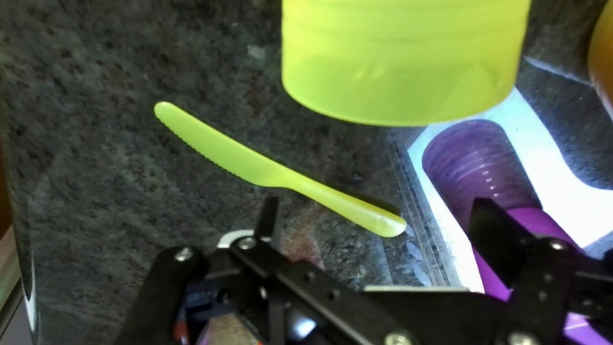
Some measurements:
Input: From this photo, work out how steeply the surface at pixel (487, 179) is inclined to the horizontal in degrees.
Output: 0
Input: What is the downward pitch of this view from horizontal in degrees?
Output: 46
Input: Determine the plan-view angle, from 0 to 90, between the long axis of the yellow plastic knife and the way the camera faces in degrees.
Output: 51
